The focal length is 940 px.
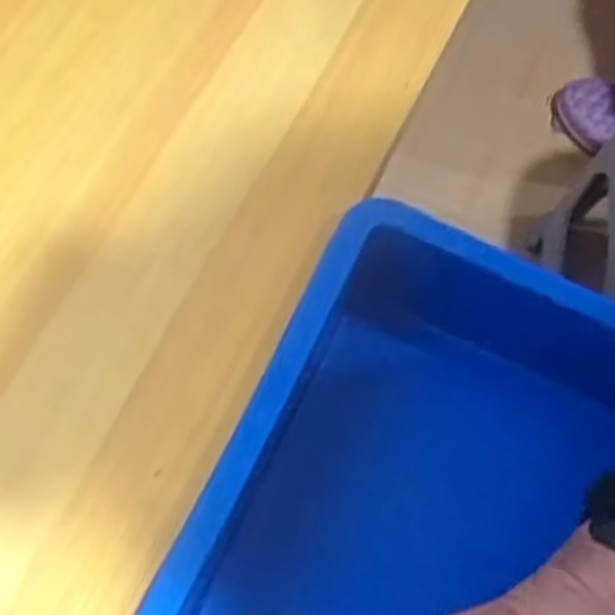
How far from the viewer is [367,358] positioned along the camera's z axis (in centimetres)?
45.4

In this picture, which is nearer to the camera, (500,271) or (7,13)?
(500,271)

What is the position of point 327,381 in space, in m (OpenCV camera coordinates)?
(0.010, 0.035, 0.449)

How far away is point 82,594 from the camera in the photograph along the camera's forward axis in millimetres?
350

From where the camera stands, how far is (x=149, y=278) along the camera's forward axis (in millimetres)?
410

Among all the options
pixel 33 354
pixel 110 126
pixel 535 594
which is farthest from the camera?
pixel 110 126

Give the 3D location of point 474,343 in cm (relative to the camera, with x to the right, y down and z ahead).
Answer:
(8.1, 1.7, 45.2)

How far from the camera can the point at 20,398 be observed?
0.380 m

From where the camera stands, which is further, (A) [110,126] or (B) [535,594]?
(A) [110,126]

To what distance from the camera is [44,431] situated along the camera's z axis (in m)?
0.374

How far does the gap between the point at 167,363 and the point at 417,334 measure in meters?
0.131

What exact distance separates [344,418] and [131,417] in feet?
0.367

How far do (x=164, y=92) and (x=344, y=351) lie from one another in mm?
152

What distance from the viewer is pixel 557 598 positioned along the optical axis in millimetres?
315

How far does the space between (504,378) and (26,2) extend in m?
0.305

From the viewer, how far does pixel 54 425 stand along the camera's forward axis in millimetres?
375

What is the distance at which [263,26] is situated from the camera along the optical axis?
1.524 feet

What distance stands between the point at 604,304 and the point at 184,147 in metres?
0.202

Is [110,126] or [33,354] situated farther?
[110,126]

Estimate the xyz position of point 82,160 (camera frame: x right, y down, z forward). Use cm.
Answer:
(-10.3, -6.8, 43.2)

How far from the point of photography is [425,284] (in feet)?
1.416

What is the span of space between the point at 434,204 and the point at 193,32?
615mm

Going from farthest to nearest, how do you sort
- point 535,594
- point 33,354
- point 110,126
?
point 110,126, point 33,354, point 535,594
